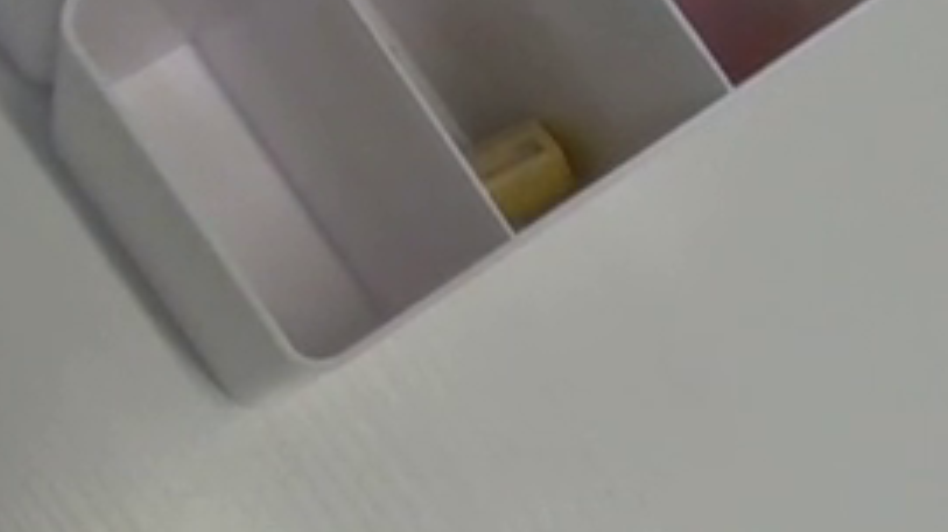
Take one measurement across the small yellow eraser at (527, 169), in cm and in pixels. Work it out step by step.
Real span ≈ 2.3 cm
Endpoints: (507, 130), (548, 211)
Span in pixels = √((548 - 507)² + (211 - 130)²) = 91 px
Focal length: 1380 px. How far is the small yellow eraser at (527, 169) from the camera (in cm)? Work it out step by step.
Distance from the camera = focal length × real span / span in pixels = 1380 × 2.3 / 91 = 34.9 cm
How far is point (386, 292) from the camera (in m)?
0.35
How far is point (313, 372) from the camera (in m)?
0.29
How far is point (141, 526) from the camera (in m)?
0.34
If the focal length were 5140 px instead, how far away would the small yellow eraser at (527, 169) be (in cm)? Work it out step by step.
Distance from the camera = focal length × real span / span in pixels = 5140 × 2.3 / 91 = 129.9 cm
